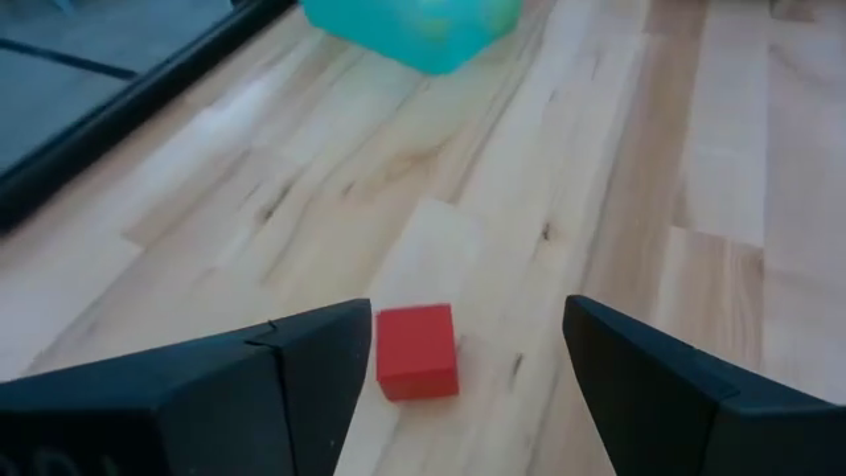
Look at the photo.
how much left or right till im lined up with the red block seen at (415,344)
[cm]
left by 1.5 cm
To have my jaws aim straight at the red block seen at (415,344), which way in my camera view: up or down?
down
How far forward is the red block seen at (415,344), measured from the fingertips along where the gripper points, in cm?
4.5 cm
